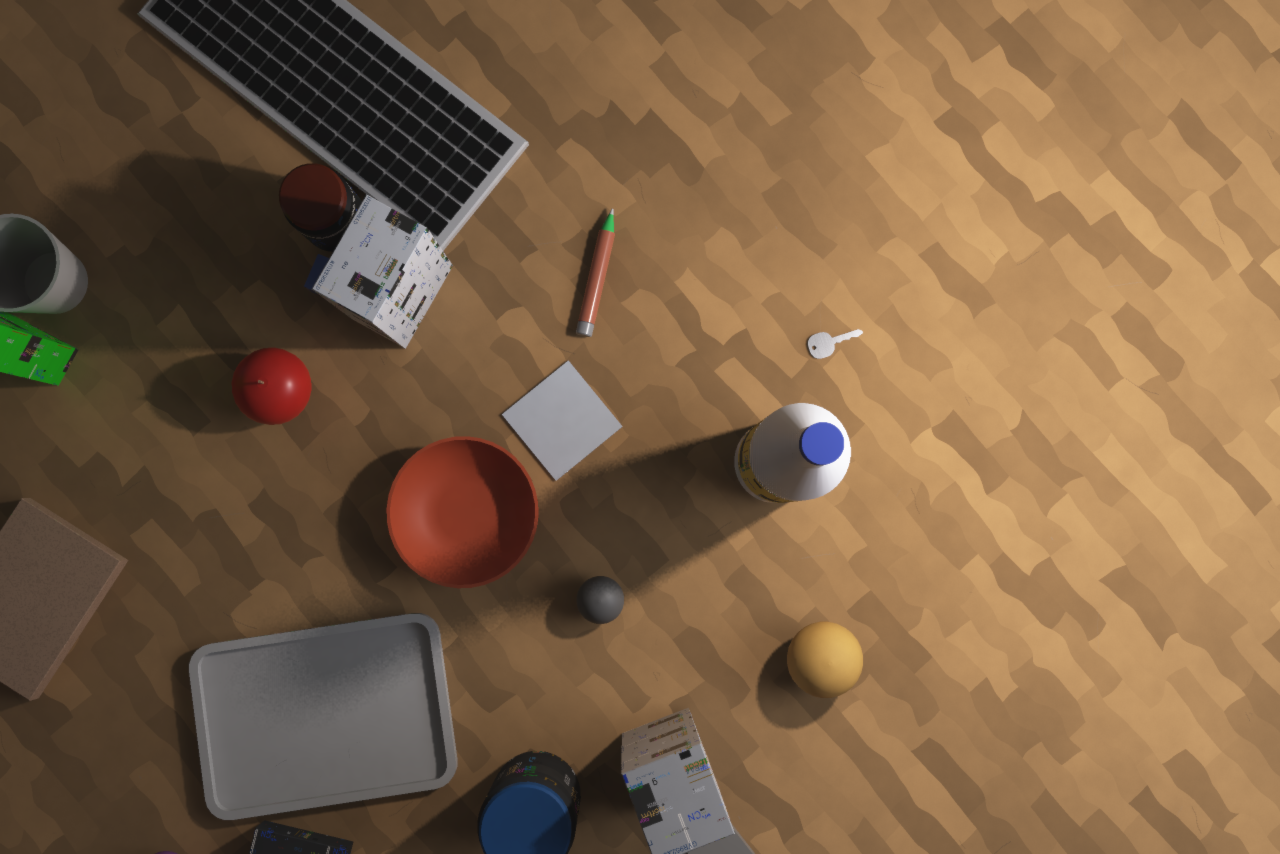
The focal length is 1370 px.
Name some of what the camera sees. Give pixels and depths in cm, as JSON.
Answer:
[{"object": "jar", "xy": [530, 807], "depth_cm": 108.2}, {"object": "bottle", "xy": [793, 455], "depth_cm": 100.3}]

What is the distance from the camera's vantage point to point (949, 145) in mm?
1273

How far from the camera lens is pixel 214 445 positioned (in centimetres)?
124.6

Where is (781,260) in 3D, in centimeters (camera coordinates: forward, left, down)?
(126.4, -13.1, -15.4)

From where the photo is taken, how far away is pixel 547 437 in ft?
4.090

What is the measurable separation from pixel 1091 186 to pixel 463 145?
1.915ft

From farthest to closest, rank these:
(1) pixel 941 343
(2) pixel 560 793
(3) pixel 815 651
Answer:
(1) pixel 941 343, (3) pixel 815 651, (2) pixel 560 793

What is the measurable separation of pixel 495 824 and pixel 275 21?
2.440ft

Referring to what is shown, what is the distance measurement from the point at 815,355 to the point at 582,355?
0.703 ft

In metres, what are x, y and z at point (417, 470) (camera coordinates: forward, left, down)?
(1.225, 0.200, 0.039)

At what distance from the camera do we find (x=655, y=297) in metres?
1.260

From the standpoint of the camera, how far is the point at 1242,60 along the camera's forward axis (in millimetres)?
1282

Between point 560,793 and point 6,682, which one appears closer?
point 560,793

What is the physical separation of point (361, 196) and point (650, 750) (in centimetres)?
56.9

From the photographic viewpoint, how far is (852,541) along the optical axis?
124.7 cm

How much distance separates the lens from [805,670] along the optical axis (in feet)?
3.871

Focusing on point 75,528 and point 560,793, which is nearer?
point 560,793

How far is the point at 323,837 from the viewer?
121.3 cm
